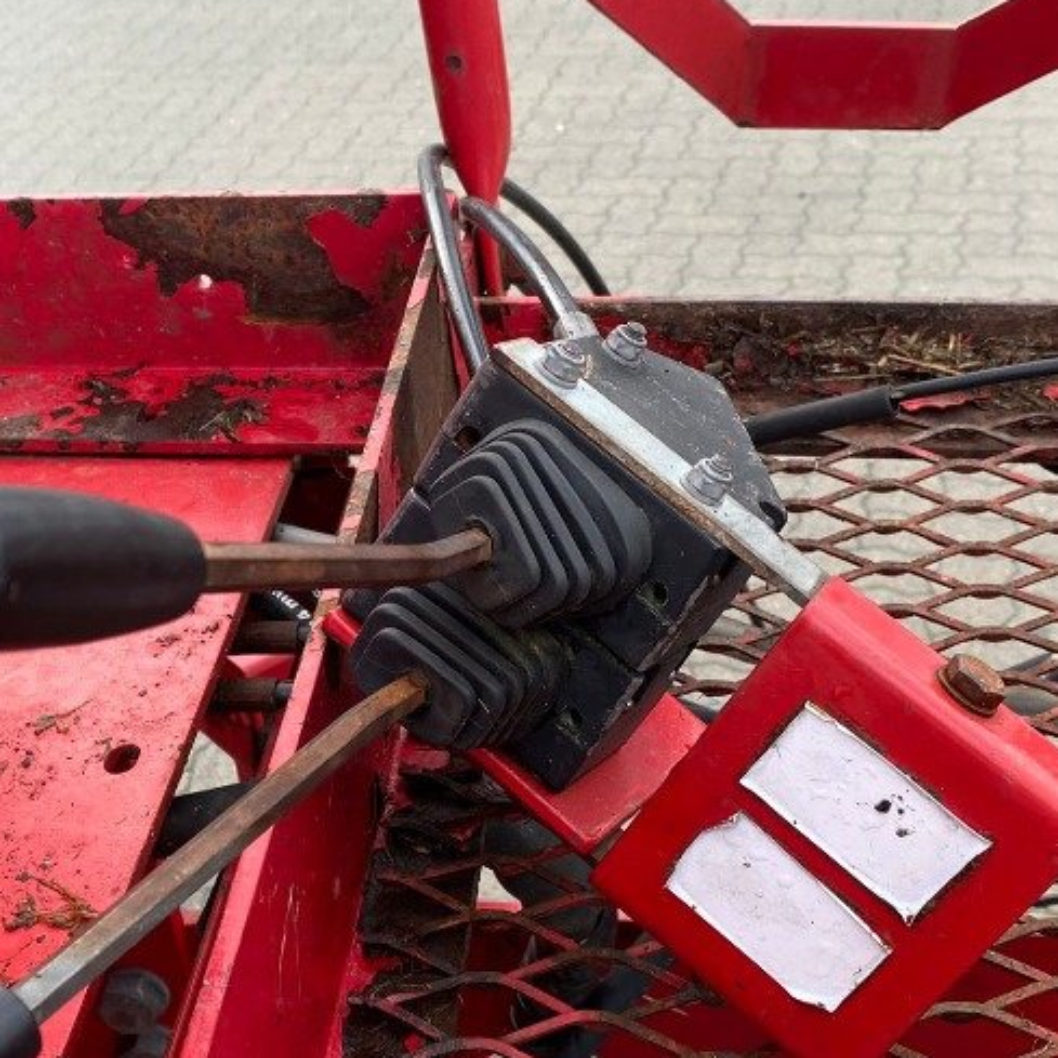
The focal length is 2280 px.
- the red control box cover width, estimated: 4.5 inches
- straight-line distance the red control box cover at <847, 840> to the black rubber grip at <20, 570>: 12.2 inches
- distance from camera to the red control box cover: 29.0 inches
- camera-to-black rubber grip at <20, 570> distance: 21.3 inches
